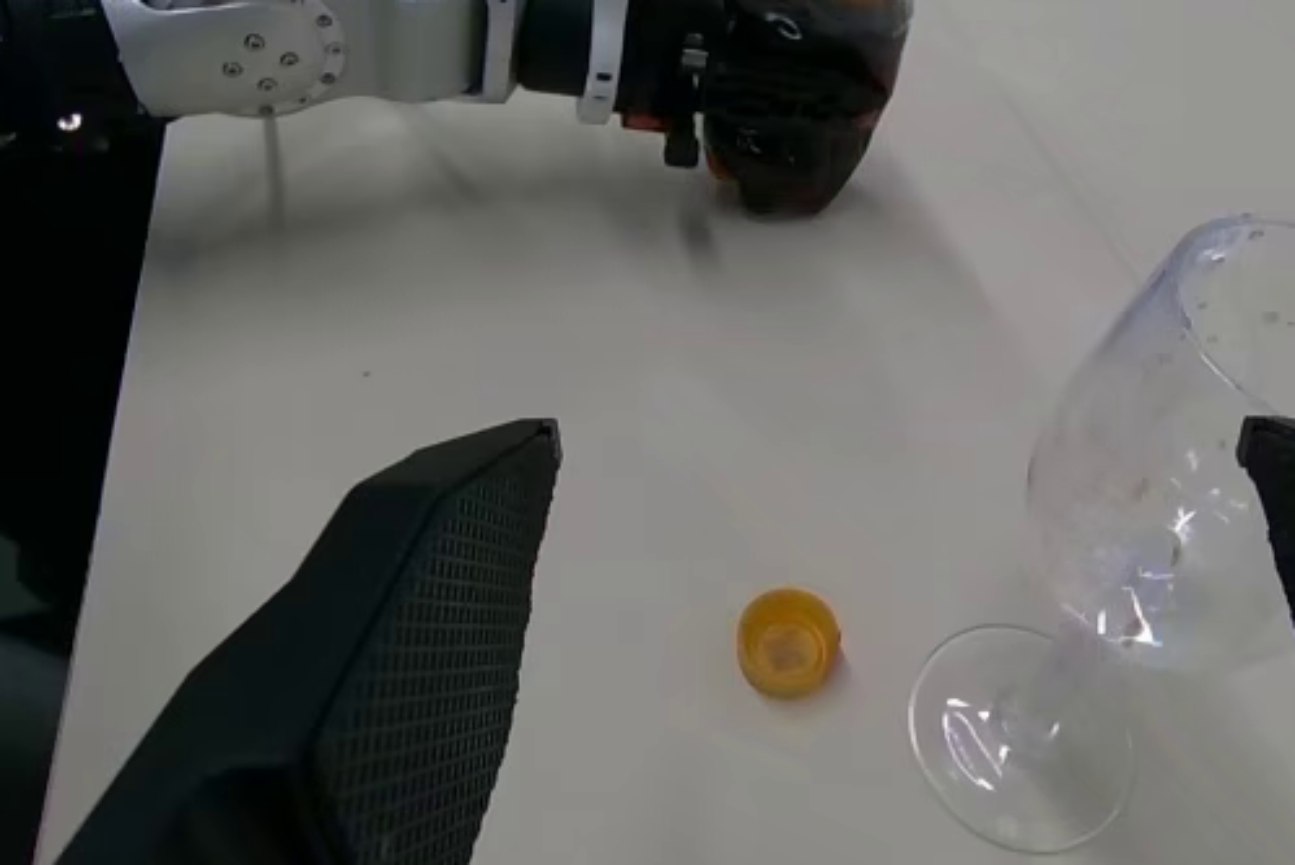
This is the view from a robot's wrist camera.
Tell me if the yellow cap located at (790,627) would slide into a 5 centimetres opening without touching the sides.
Yes
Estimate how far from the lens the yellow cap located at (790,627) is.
The depth is 31.7 centimetres.
